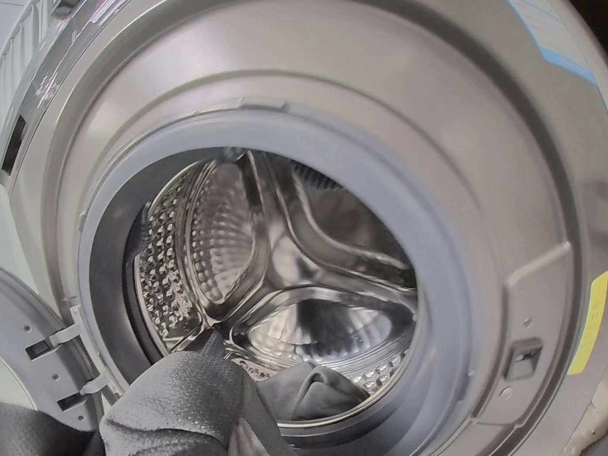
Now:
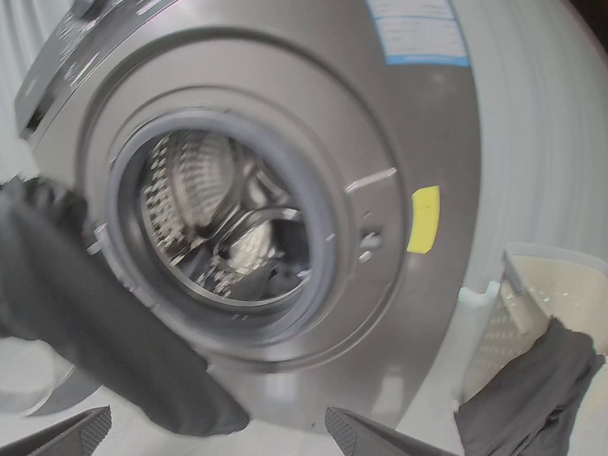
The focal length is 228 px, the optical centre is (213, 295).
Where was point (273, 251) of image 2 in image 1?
[299, 336]
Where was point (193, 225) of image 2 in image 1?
[203, 303]
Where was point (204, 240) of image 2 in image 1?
[216, 321]
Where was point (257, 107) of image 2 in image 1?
[348, 98]
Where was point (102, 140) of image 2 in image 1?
[75, 179]
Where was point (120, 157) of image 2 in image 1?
[93, 204]
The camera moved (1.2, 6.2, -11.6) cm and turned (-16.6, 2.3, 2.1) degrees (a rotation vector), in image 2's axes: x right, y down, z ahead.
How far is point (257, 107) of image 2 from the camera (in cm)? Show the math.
Same point in image 1: (348, 98)
Lens distortion: too large to triangulate
Estimated depth ~ 15.8 cm
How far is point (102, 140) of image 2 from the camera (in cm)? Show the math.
Same point in image 1: (75, 179)
Lens distortion: too large to triangulate
Estimated depth ~ 24.5 cm
